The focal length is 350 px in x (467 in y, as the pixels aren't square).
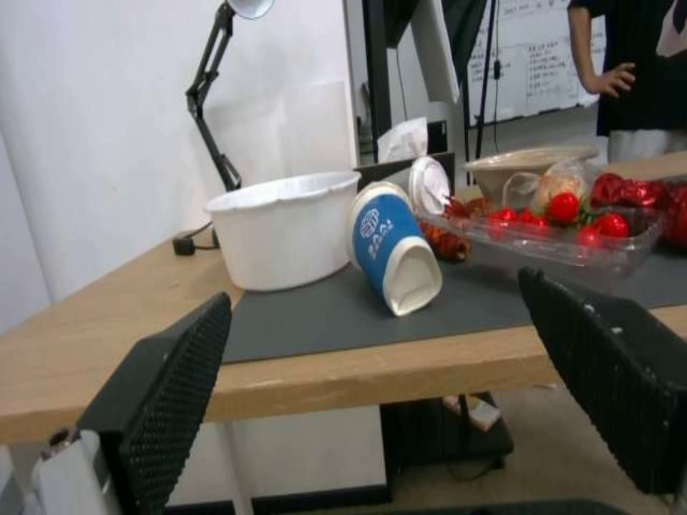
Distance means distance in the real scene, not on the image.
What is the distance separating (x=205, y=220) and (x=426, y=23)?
0.972 m

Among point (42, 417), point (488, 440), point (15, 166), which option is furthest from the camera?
point (488, 440)

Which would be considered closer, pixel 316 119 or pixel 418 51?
pixel 316 119

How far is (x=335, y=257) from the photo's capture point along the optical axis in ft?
1.471

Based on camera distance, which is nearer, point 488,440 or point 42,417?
point 42,417

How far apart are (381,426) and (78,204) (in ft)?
3.163

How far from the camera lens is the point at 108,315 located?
0.465 meters

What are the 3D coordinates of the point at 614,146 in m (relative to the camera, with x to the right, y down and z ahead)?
(1.049, -0.348, 1.330)

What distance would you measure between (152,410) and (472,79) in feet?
8.888

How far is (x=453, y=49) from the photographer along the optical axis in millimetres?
1283

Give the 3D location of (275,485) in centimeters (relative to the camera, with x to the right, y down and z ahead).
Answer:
(-21.2, 51.7, 109.3)

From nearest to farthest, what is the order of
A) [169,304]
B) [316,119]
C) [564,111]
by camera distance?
[169,304], [316,119], [564,111]

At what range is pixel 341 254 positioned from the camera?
0.454 m

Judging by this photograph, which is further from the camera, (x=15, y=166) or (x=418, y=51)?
(x=418, y=51)

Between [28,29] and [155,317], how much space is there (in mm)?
801

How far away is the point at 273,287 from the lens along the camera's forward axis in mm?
434

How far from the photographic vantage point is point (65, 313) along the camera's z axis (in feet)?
1.635

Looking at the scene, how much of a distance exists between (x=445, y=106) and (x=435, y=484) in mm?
2086

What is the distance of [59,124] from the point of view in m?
0.872

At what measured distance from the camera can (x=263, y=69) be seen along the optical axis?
0.826m

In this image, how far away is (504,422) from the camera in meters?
1.290

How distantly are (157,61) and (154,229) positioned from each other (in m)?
0.319

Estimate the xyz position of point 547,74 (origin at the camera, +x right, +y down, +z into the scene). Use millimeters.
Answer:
(1430, -1012, 2405)
